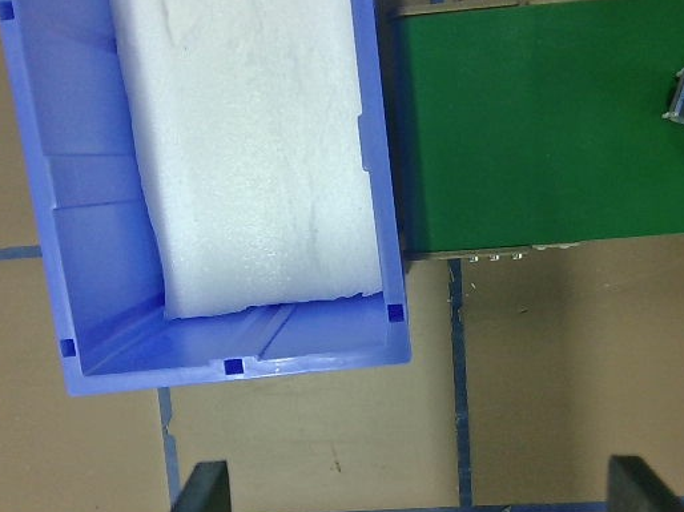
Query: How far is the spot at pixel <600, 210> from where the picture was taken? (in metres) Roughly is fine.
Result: 0.39
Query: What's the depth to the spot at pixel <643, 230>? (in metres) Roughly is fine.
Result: 0.39
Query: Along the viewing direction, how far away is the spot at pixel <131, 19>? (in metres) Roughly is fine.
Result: 0.43
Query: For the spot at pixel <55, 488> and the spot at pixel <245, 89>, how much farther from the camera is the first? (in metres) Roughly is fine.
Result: 0.10
